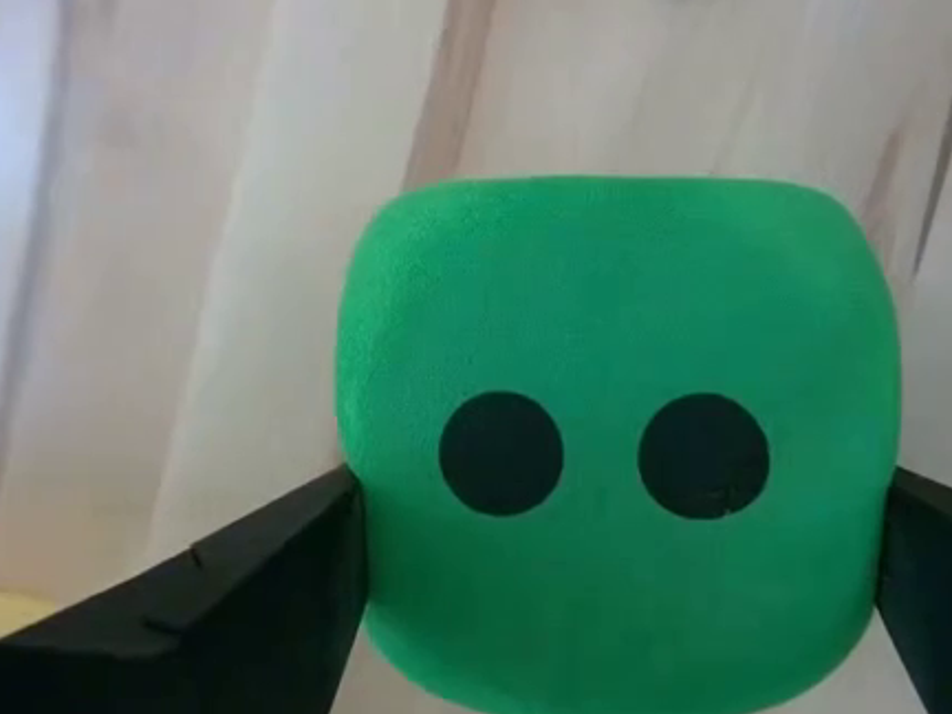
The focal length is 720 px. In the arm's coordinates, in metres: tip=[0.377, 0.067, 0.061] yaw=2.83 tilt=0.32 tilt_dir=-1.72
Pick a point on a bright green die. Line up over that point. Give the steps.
Bright green die: pixel (613, 477)
Where the gripper would land: (621, 485)
Error right in the picture: about -0.002 m
Error up in the picture: about 0.005 m
Picture right, in the arm's axes = (cos(yaw), sin(yaw)) = (cos(2.83), sin(2.83)) = (-0.952, 0.307)
Picture up, in the arm's axes = (-sin(yaw), cos(yaw)) = (-0.307, -0.952)
Move = error right * picture right + error up * picture up = -0.002 * (-0.952, 0.307) + 0.005 * (-0.307, -0.952) = (0.000, -0.005) m
New position = tip + move = (0.377, 0.067) + (0.000, -0.005) = (0.377, 0.062) m
Length of the move = sqrt(0.000^2 + (-0.005)^2) = 0.005 m
Already lined up (within 0.02 m)? 0.005 < 0.02, so yes
